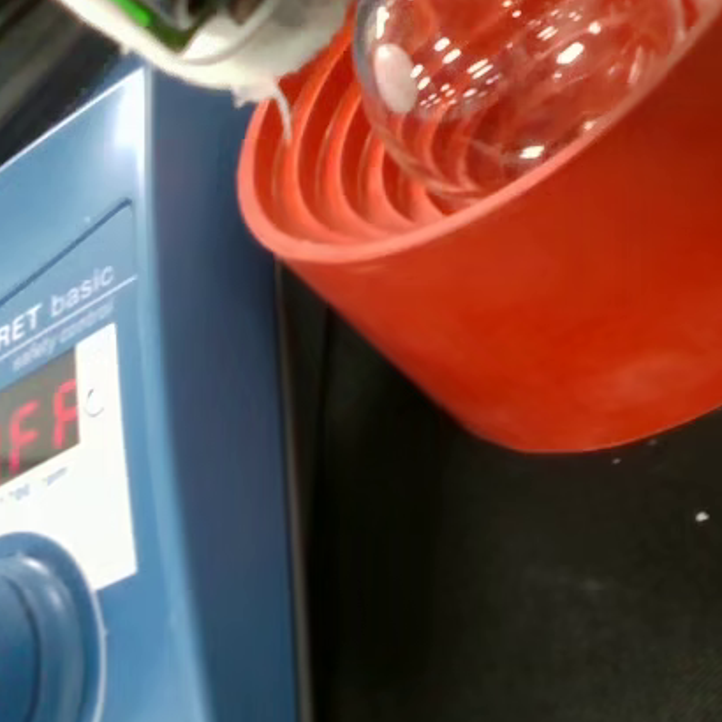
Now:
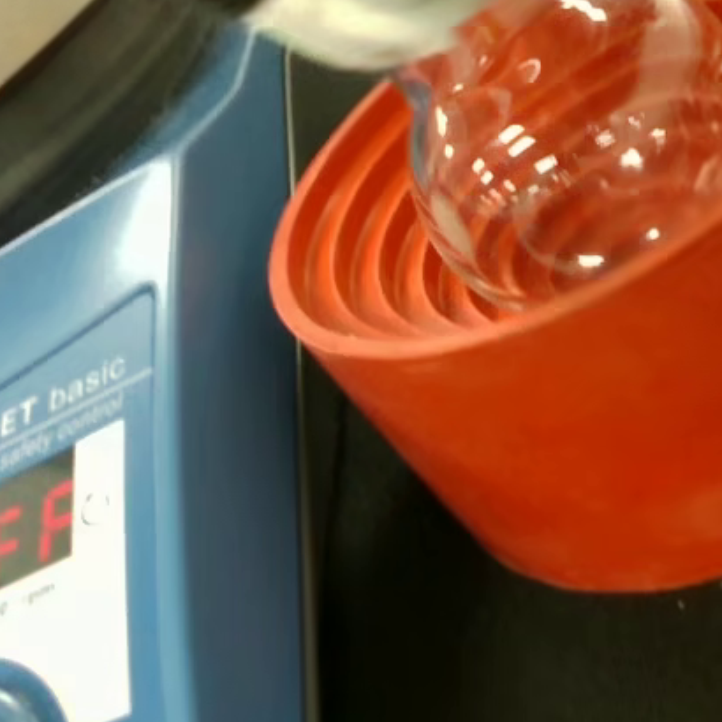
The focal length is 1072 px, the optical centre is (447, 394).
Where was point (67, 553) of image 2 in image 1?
[76, 441]
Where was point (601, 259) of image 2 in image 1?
[542, 150]
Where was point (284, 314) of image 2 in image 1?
[251, 223]
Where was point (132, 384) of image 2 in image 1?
[120, 290]
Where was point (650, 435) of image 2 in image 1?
[572, 316]
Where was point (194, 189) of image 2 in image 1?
[167, 102]
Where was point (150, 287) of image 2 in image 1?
[129, 201]
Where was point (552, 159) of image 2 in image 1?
[486, 62]
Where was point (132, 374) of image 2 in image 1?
[120, 281]
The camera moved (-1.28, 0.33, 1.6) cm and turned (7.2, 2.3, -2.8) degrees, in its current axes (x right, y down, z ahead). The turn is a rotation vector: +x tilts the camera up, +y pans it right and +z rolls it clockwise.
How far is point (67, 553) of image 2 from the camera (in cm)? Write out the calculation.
In image 1: (76, 441)
Lens distortion: small
With the camera's turn undone = (76, 441) rotated by (-7.2, -2.3, 2.8) degrees = (17, 559)
Parallax in x = 17 - 67 = -50 px
Pixels from centre = 17 - 447 = -430 px
Depth = (focal length * move right - pixels from centre * move ahead) / parallax = (1072 * (-1.28) - (-430) * 1.6) / (-50) = (-1372.16 - (-688)) / (-50) = -684.16 / (-50) = 13.7 cm
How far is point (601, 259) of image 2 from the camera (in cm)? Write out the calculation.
In image 1: (542, 150)
Lens distortion: small
With the camera's turn undone = (542, 150) rotated by (-7.2, -2.3, 2.8) degrees = (506, 293)
Parallax in x = 506 - 601 = -95 px
Pixels from centre = 506 - 447 = 59 px
Depth = (focal length * move right - pixels from centre * move ahead) / parallax = (1072 * (-1.28) - 59 * 1.6) / (-95) = (-1372.16 - 94.4) / (-95) = -1466.56 / (-95) = 15.4 cm
